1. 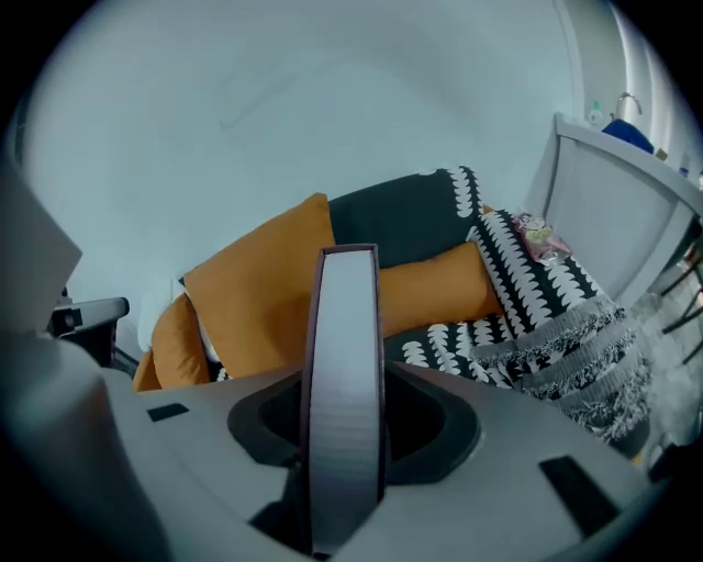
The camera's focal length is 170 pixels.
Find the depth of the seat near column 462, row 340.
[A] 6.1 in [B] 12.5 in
B

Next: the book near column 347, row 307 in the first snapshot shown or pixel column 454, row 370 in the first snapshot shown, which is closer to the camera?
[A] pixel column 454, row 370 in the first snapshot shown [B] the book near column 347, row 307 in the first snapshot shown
B

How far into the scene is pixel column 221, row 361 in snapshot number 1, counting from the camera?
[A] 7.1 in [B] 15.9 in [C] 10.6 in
B

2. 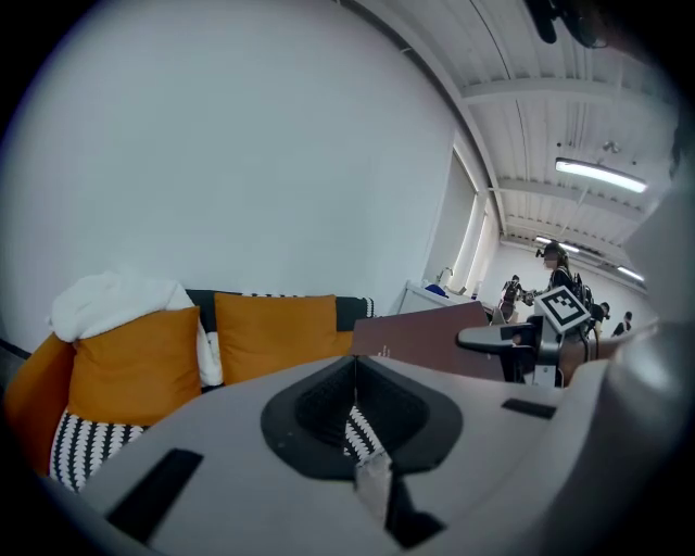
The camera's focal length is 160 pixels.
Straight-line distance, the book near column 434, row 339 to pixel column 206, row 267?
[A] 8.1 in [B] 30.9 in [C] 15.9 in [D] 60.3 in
B

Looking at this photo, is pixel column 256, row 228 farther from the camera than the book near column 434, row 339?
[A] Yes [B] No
A

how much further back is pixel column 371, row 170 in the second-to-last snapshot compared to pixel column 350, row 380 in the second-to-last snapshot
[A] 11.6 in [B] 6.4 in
A

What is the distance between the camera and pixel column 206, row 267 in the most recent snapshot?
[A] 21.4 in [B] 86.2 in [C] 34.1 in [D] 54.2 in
A

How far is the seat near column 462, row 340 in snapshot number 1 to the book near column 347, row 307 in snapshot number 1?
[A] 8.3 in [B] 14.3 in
B

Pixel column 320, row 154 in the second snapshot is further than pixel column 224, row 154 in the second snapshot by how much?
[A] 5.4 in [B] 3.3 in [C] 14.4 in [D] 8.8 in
D

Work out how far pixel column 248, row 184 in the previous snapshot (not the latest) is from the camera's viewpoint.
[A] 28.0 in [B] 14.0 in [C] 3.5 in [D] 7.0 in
B

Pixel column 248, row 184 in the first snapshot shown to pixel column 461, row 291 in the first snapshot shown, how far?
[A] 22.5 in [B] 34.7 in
A

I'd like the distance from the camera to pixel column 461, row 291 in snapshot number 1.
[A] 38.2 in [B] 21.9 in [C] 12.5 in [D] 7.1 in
C

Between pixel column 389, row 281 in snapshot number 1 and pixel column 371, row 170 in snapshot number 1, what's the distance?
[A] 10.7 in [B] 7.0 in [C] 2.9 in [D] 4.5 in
A

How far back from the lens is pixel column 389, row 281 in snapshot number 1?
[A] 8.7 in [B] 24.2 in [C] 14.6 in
C

